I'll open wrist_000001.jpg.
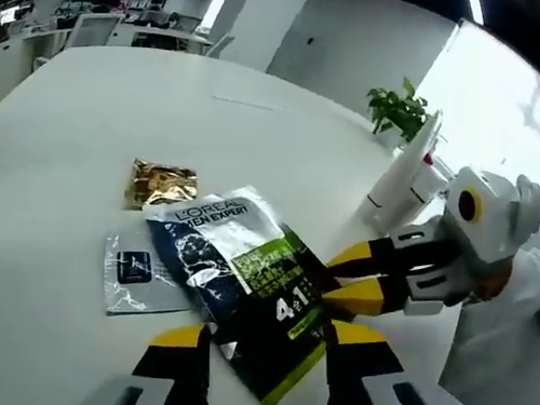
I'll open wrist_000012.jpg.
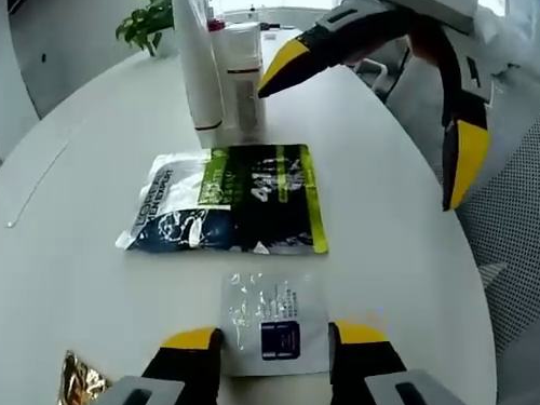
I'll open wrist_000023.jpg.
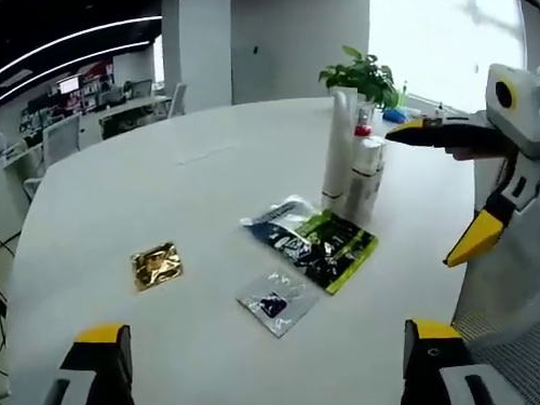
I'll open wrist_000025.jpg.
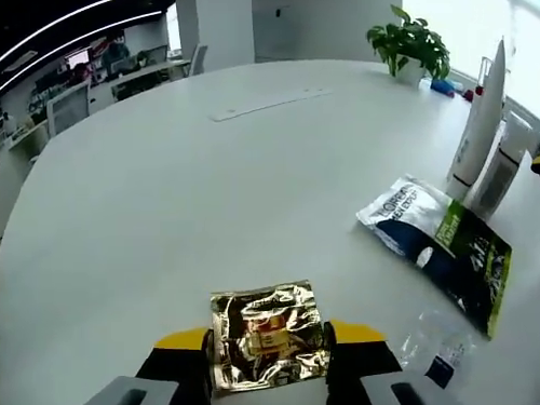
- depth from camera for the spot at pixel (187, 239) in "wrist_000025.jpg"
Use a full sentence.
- The distance from the camera to the spot at pixel (187, 239) in "wrist_000025.jpg" is 17.1 cm.
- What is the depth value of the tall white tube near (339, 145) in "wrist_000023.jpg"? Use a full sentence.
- In camera coordinates, the tall white tube near (339, 145) in "wrist_000023.jpg" has a depth of 28.1 cm.
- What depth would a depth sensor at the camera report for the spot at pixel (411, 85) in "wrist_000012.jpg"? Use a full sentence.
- Along the camera's viewing axis, the spot at pixel (411, 85) in "wrist_000012.jpg" is 25.6 cm out.
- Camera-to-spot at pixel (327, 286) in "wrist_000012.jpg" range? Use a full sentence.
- The distance from the camera to the spot at pixel (327, 286) in "wrist_000012.jpg" is 13.5 cm.
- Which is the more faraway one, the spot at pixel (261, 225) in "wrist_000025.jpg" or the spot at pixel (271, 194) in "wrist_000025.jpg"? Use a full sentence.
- Between the spot at pixel (261, 225) in "wrist_000025.jpg" and the spot at pixel (271, 194) in "wrist_000025.jpg", the greater distance from the camera belongs to the spot at pixel (271, 194) in "wrist_000025.jpg".
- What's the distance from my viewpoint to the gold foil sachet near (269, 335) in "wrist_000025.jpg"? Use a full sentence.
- The distance between the lens and the gold foil sachet near (269, 335) in "wrist_000025.jpg" is 11.3 cm.
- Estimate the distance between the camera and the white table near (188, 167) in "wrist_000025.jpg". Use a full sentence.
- The z-distance from the camera to the white table near (188, 167) in "wrist_000025.jpg" is 25.2 cm.
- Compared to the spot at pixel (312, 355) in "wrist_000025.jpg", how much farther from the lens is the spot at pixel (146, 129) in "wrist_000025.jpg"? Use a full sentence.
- The depth of the spot at pixel (146, 129) in "wrist_000025.jpg" exceeds that of the spot at pixel (312, 355) in "wrist_000025.jpg" by 26.9 cm.
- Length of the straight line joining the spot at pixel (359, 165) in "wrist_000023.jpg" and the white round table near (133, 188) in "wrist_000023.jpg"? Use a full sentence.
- distance from the spot at pixel (359, 165) in "wrist_000023.jpg" to the white round table near (133, 188) in "wrist_000023.jpg" is roughly 42.5 cm
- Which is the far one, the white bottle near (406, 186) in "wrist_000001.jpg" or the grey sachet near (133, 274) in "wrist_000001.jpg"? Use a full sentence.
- Given the white bottle near (406, 186) in "wrist_000001.jpg" and the grey sachet near (133, 274) in "wrist_000001.jpg", the farther one from the lens is the white bottle.
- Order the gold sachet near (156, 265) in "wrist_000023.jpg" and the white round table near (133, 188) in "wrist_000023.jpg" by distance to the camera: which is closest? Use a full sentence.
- Looking at the gold sachet near (156, 265) in "wrist_000023.jpg" and the white round table near (133, 188) in "wrist_000023.jpg", what sits nearer the lens is the gold sachet.
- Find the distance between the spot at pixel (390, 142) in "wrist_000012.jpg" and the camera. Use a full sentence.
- The depth at the spot at pixel (390, 142) in "wrist_000012.jpg" is 24.0 cm.
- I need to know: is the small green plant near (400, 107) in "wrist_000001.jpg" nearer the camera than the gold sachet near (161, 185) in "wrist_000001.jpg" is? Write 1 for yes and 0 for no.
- 0
